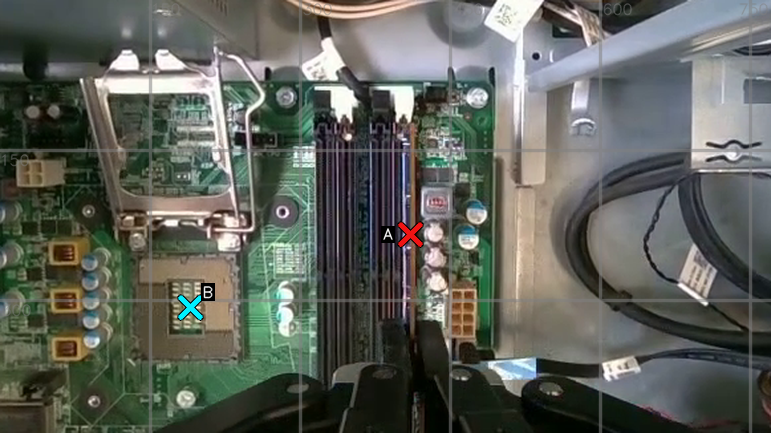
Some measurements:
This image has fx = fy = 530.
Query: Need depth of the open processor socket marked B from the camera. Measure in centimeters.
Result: 20.2
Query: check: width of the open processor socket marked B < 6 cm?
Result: Yes
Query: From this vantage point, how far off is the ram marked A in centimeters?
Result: 19.0
